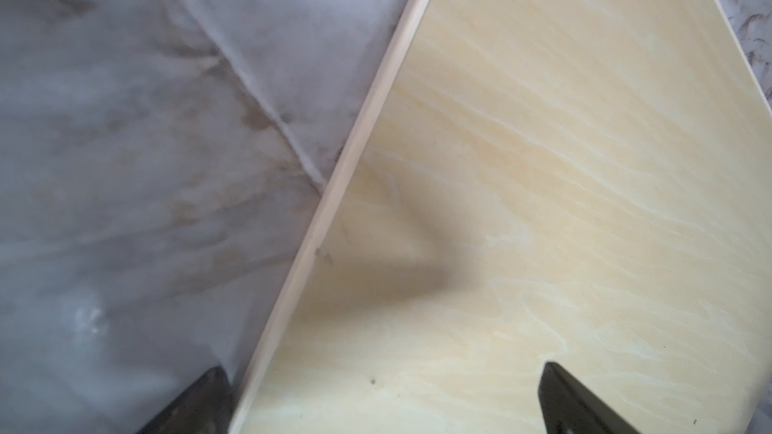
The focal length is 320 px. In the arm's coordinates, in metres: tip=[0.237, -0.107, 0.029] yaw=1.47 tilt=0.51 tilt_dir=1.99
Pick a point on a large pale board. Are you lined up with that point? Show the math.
Large pale board: pixel (578, 214)
Going straight down, the gripper lands at: (368, 353)
Offset right in the picture ≈ 0.098 m
Offset up in the picture ≈ 0.034 m
Picture right, in the arm's axes = (cos(yaw), sin(yaw)) = (cos(1.47), sin(1.47)) = (0.101, 0.995)
Picture up, in the arm's axes = (-sin(yaw), cos(yaw)) = (-0.995, 0.101)
Move = offset right × picture right + offset up × picture up = 0.098 × (0.101, 0.995) + 0.034 × (-0.995, 0.101) = (-0.024, 0.101) m
Target = tip + move = (0.237, -0.107) + (-0.024, 0.101) = (0.213, -0.006) m
Distance to move = √((-0.024)² + 0.101²) = 0.104 m
Lined up (within 0.02 m)? 0.104 ≥ 0.02, so no
